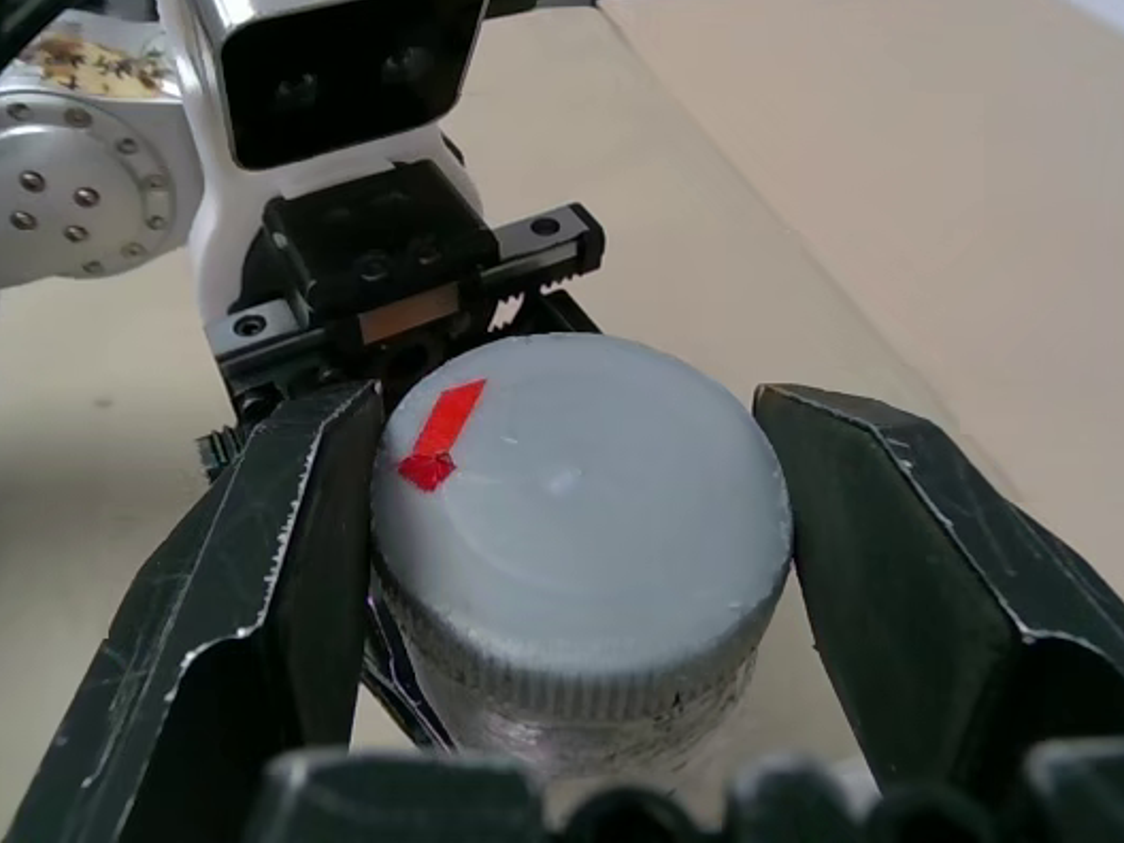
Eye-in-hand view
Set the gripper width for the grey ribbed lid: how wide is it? 43 millimeters
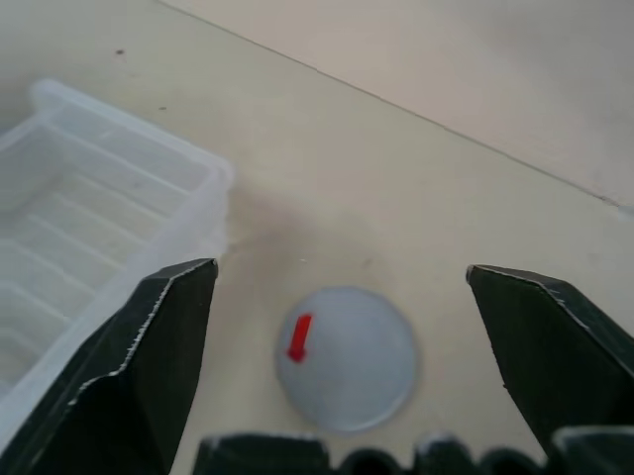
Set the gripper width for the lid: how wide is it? 97 millimeters
